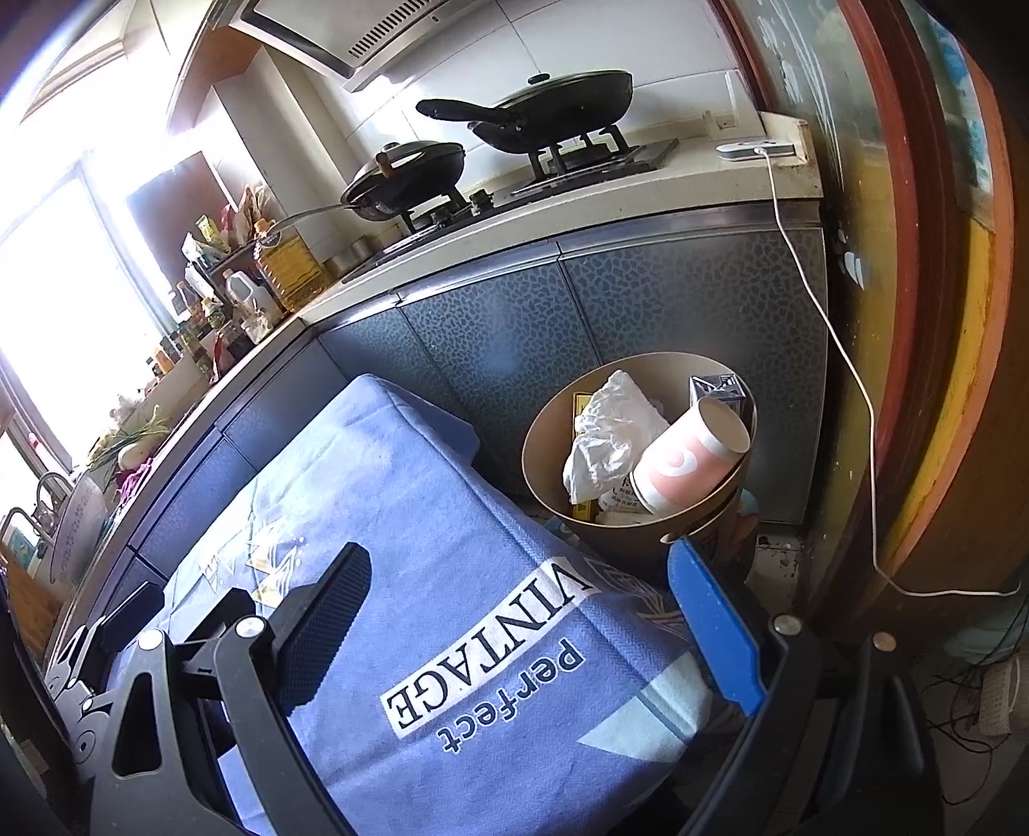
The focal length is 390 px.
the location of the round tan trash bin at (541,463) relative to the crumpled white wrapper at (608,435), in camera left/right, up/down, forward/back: 55mm left, 28mm down and 47mm forward
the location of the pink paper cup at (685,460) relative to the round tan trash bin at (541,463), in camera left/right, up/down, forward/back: 100mm right, 9mm up and 107mm back
